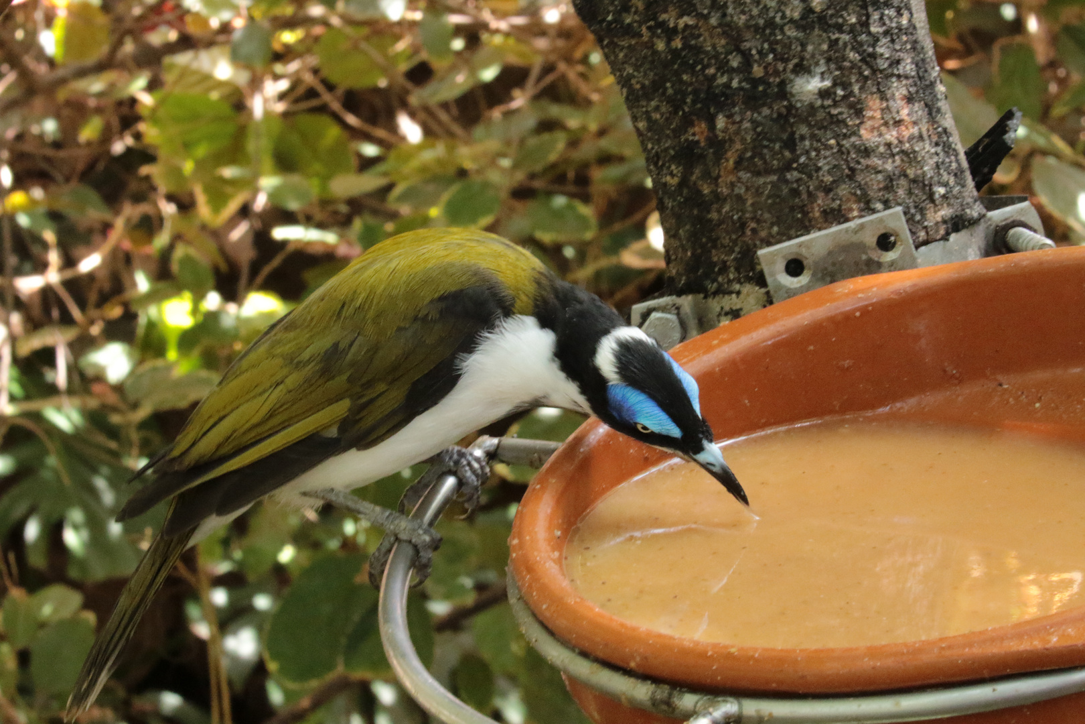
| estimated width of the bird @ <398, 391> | 72 mm |
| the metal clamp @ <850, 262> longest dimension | 137 mm |
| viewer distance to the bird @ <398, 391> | 535 mm |
